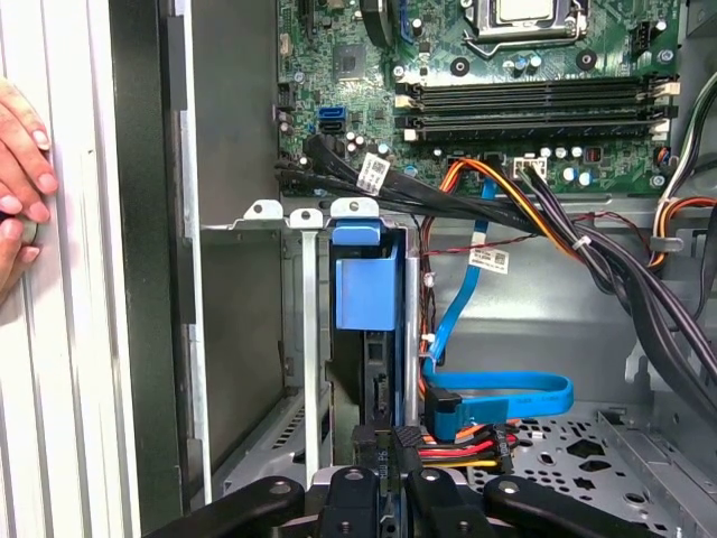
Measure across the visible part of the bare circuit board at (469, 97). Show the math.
Physical size ≈ 23.6 cm
Edges: (280, 97), (670, 97)
Apparent size = 670 - 280 = 390 px
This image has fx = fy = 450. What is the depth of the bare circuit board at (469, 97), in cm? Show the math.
Distance = focal length * physical size / apparent size = 450 * 23.6 / 390 = 27.2 cm
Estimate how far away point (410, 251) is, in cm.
17.0
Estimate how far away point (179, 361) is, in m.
0.16
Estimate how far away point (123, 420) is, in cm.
37.2
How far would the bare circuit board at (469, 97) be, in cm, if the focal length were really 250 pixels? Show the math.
Distance = focal length * physical size / apparent size = 250 * 23.6 / 390 = 15.1 cm
